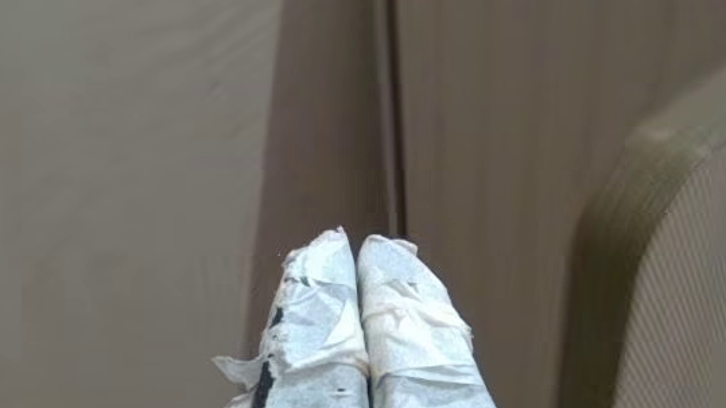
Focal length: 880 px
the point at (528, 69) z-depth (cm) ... 67
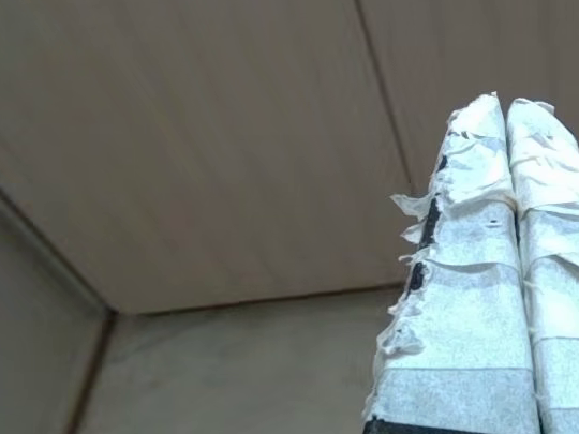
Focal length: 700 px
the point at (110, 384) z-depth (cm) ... 94
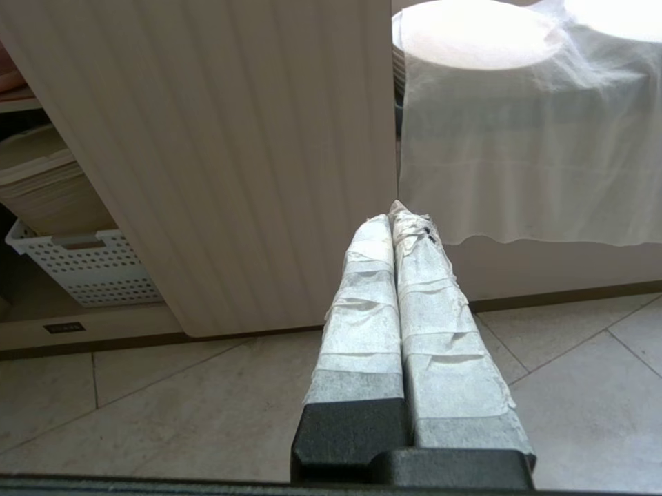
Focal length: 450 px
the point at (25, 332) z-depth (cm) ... 87
